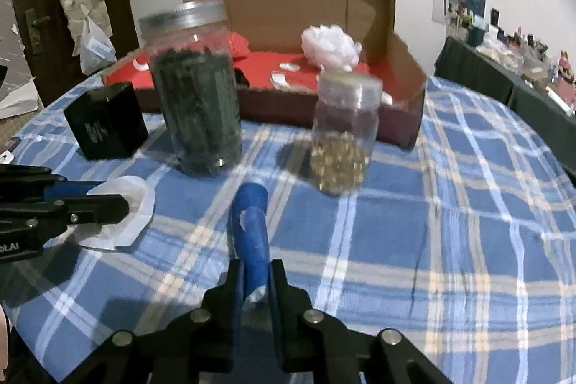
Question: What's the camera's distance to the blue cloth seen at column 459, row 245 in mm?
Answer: 131 millimetres.

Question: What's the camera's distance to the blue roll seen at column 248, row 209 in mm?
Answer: 141 millimetres.

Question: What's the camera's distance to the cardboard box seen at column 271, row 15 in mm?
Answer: 359 millimetres.

